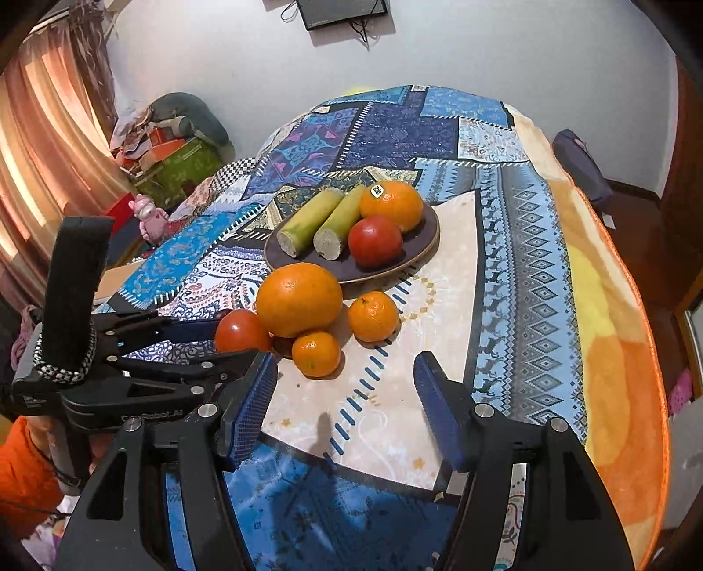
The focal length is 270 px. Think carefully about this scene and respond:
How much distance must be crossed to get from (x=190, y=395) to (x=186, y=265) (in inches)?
12.02

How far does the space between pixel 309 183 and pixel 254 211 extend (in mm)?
104

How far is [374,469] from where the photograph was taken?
131 millimetres

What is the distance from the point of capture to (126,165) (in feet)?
3.810

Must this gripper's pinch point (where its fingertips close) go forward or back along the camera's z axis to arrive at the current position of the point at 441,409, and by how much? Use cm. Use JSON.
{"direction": "back", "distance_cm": 4.8}

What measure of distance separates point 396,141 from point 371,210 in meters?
0.270

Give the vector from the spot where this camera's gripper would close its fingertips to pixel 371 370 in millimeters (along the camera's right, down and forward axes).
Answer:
(18, 18, 53)

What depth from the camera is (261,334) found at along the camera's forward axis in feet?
0.626

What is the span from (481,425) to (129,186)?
193.2 cm

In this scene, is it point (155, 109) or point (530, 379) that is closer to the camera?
point (530, 379)

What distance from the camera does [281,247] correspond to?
11.52 inches

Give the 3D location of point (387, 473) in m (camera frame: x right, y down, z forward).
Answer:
(0.025, 0.103, 0.127)

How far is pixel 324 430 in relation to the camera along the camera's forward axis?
156 mm

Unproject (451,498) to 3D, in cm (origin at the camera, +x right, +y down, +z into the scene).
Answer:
(5.8, 11.3, 10.7)

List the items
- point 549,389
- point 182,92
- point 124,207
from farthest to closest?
point 182,92
point 124,207
point 549,389

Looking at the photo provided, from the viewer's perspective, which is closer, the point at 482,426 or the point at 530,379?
the point at 482,426

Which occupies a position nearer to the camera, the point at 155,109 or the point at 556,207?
the point at 556,207

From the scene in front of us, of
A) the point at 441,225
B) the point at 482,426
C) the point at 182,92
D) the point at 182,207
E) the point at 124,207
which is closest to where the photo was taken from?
the point at 482,426

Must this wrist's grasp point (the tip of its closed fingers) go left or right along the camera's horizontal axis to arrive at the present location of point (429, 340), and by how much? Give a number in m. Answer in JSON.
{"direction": "right", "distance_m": 0.059}

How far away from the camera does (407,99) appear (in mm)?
510

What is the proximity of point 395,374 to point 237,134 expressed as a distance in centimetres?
172.7

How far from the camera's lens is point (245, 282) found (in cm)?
27.8

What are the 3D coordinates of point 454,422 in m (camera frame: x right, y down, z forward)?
(0.034, 0.040, 0.071)

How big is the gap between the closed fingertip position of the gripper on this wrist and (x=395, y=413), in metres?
0.056

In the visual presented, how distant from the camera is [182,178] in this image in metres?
1.240

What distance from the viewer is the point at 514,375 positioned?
14.3cm

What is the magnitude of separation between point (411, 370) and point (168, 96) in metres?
1.909
